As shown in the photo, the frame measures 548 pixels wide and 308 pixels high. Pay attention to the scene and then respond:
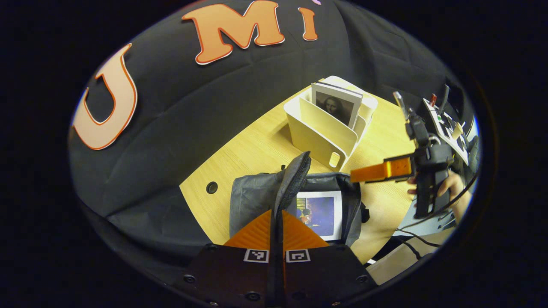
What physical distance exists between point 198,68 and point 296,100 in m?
0.335

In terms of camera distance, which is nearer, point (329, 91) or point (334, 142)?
point (329, 91)

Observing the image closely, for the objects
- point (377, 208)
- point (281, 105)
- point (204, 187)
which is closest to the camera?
point (377, 208)

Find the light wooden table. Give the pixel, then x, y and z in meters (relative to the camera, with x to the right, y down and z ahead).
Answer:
(252,149), at (-0.083, -0.040, 0.563)

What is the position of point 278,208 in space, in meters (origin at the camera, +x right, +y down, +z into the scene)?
(0.006, 0.061, 0.135)

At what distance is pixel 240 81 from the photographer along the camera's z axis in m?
0.411

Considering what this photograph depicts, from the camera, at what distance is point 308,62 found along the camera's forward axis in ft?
1.724

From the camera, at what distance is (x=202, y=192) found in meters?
0.503

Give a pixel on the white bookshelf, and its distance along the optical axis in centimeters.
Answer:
(321,137), 36.0 centimeters

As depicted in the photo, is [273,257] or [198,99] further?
[198,99]

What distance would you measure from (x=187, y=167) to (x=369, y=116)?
799 mm

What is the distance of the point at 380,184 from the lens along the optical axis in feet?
1.225

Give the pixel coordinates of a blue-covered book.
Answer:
[321,214]

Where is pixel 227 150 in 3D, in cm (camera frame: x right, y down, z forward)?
(-20.4, -3.6, 58.6)

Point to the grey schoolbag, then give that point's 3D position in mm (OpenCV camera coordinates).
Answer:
(252, 196), at (-64, 142, 418)

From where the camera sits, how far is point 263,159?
52.8 cm

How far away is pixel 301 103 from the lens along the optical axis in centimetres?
42.6

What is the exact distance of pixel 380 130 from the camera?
1.563ft

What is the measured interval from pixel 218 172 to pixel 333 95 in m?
0.536

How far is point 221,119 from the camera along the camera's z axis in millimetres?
485

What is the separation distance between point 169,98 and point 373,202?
29.39 inches
